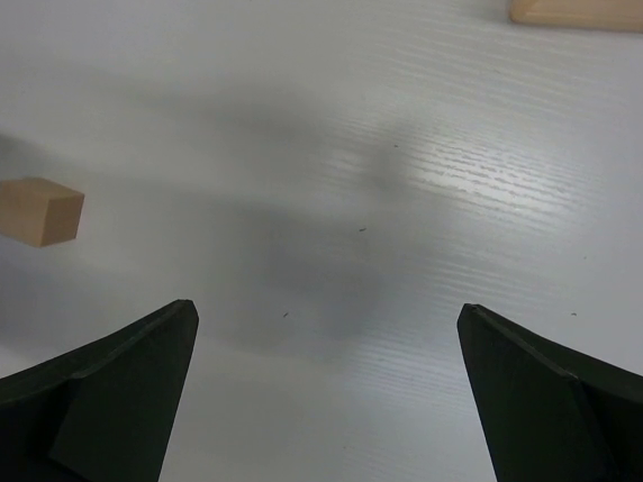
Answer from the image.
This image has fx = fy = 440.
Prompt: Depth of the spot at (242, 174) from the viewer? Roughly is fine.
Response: 25 cm

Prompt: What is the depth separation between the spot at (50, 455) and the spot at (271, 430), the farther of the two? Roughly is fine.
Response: 20 cm

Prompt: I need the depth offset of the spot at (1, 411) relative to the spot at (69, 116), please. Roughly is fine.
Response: -19 cm

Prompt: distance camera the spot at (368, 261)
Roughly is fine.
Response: 25 cm

